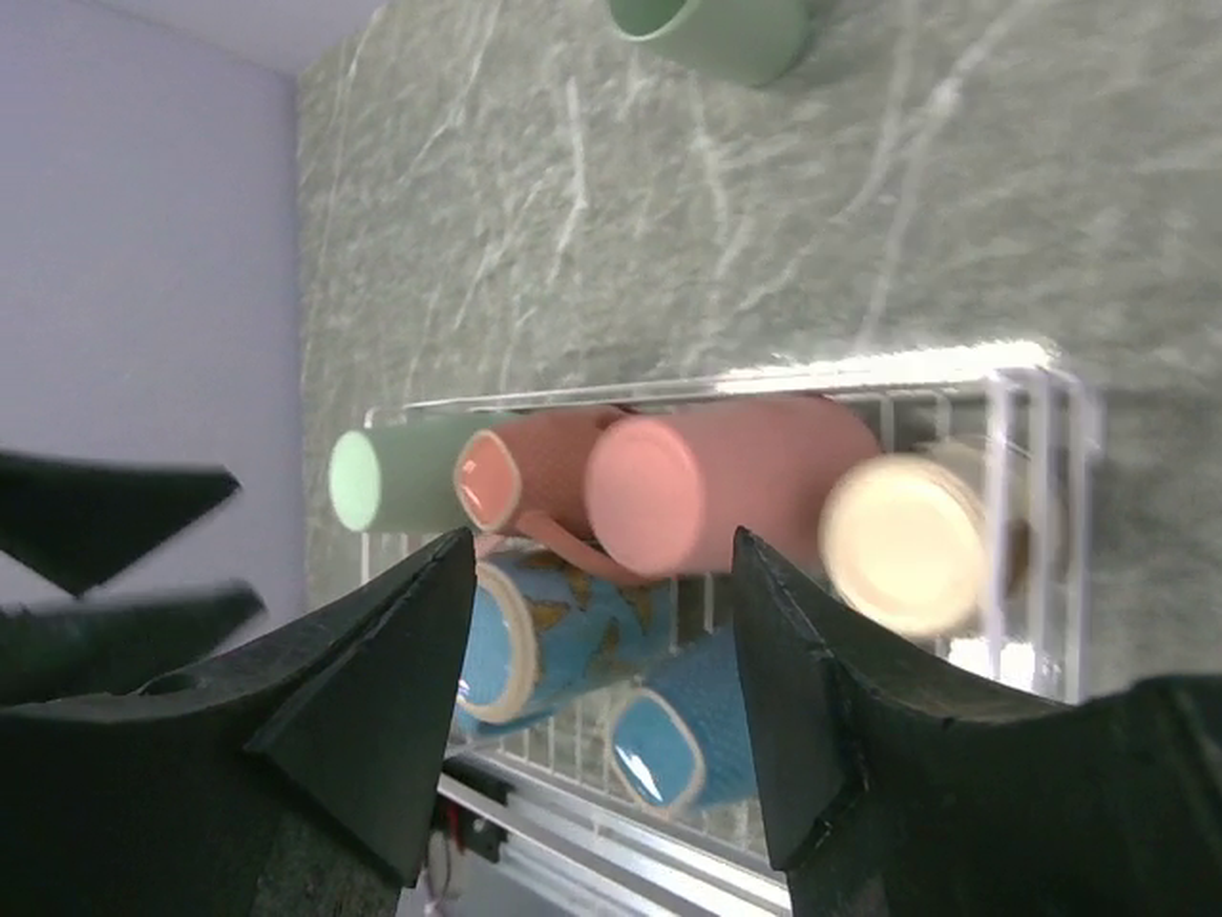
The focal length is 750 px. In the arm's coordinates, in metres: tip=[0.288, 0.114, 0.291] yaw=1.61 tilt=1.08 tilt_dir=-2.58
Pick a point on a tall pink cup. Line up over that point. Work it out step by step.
Tall pink cup: pixel (680, 478)
Spot straight below the gripper: (916, 504)
Error right in the picture ≈ -0.069 m
Error up in the picture ≈ 0.009 m
Picture right, in the arm's axes = (cos(yaw), sin(yaw)) = (cos(1.61), sin(1.61)) = (-0.039, 0.999)
Picture up, in the arm's axes = (-sin(yaw), cos(yaw)) = (-0.999, -0.039)
Move = error right * picture right + error up * picture up = -0.069 * (-0.039, 0.999) + 0.009 * (-0.999, -0.039) = (-0.006, -0.069) m
Target = tip + move = (0.288, 0.114) + (-0.006, -0.069) = (0.282, 0.045) m
Distance to move = sqrt((-0.006)^2 + (-0.069)^2) = 0.069 m
Already lined up (within 0.02 m)? 0.069 >= 0.02, so no
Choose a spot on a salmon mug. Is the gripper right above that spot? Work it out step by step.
Salmon mug: pixel (520, 472)
Spot straight below the gripper: (916, 504)
Error right in the picture ≈ -0.194 m
Error up in the picture ≈ 0.008 m
Picture right, in the arm's axes = (cos(yaw), sin(yaw)) = (cos(1.61), sin(1.61)) = (-0.039, 0.999)
Picture up, in the arm's axes = (-sin(yaw), cos(yaw)) = (-0.999, -0.039)
Move = error right * picture right + error up * picture up = -0.194 * (-0.039, 0.999) + 0.008 * (-0.999, -0.039) = (0.000, -0.194) m
Target = tip + move = (0.288, 0.114) + (0.000, -0.194) = (0.288, -0.080) m
Distance to move = sqrt(0.000^2 + (-0.194)^2) = 0.194 m
Lined up (within 0.02 m)? 0.194 >= 0.02, so no
